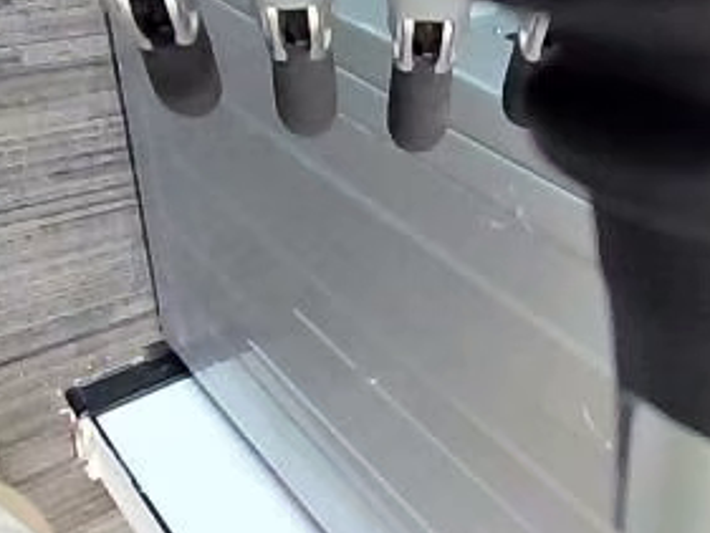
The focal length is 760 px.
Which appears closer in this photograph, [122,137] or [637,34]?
[637,34]

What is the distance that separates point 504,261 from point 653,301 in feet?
0.950

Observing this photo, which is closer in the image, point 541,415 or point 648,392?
point 648,392

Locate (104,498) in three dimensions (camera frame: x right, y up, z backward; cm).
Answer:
(-32.0, -29.7, -100.4)

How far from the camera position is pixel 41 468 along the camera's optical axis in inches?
36.21

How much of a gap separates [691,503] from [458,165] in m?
0.296

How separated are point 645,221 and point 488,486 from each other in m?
0.400

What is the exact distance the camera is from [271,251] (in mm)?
585

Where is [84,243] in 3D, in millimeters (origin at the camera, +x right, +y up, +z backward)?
(-280, 24, -810)

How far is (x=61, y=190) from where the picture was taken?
76.8 centimetres

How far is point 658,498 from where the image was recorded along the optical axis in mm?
69

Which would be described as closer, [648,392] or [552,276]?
[648,392]

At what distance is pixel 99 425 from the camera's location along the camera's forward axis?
873mm

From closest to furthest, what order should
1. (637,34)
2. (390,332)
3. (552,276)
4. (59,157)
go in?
(637,34) < (552,276) < (390,332) < (59,157)

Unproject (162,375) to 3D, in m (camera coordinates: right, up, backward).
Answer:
(-0.228, -0.129, -0.926)

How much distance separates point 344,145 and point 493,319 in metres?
0.136

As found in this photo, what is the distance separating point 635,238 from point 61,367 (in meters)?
0.886

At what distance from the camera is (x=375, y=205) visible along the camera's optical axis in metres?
0.429

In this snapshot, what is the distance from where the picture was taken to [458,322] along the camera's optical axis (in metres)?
0.398

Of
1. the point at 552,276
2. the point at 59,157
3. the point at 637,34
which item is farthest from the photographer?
the point at 59,157

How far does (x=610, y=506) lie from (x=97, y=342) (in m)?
0.669

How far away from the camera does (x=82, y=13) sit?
2.293 ft

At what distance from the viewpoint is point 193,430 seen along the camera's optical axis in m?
0.865
